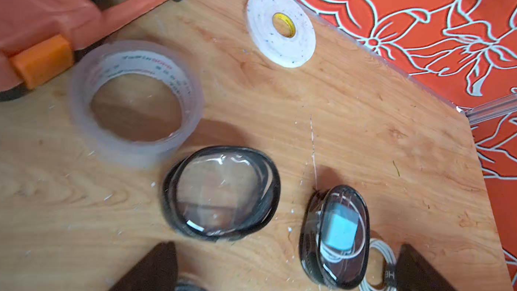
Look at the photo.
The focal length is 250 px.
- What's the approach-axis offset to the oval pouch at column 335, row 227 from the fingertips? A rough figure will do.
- 139 mm.
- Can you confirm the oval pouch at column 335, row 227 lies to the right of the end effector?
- Yes.
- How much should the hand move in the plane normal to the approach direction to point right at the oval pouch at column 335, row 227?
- Right: 53 mm; down: 148 mm.
